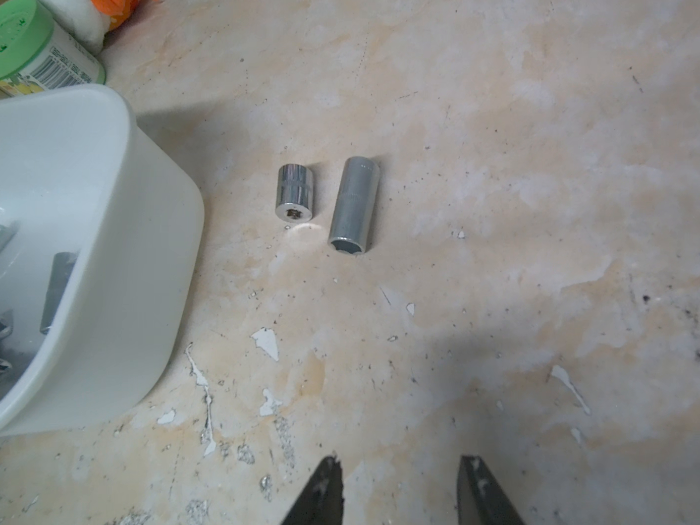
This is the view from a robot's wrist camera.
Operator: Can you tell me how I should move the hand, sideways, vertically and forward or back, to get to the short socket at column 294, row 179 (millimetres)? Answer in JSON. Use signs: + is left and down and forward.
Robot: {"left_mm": 53, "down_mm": -55, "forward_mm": 125}
